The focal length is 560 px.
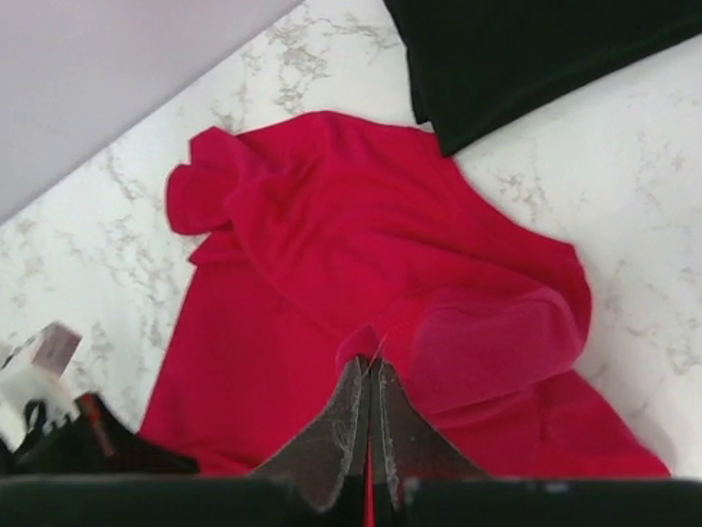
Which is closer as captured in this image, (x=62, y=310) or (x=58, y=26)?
(x=58, y=26)

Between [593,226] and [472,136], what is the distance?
0.118 m

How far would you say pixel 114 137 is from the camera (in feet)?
2.312

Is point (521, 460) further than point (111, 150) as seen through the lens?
No

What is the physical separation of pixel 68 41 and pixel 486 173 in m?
0.440

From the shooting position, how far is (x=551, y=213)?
40.8cm

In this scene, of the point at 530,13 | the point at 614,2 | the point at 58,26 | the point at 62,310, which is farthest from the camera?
the point at 62,310

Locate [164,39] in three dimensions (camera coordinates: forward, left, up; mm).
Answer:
(609, 194, 233)

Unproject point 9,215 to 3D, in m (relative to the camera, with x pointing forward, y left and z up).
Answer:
(0.770, 0.454, 0.063)

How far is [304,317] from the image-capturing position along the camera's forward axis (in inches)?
19.06

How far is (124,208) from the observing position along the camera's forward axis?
0.658 metres

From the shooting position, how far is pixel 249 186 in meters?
0.522

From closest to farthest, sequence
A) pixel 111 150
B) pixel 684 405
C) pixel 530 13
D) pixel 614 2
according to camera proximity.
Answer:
pixel 684 405
pixel 614 2
pixel 530 13
pixel 111 150

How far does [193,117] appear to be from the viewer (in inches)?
25.33

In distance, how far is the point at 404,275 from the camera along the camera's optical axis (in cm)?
43.8

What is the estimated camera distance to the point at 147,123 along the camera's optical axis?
2.240ft

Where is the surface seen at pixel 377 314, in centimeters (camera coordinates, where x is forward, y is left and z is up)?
(44.1, -2.1, -4.1)

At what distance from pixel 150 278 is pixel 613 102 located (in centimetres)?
46.7

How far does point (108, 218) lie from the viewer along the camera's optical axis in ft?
2.185

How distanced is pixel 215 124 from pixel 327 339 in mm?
292

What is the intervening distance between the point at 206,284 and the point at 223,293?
0.084 ft

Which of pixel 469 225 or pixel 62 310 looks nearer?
pixel 469 225

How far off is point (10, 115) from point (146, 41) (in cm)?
17.8
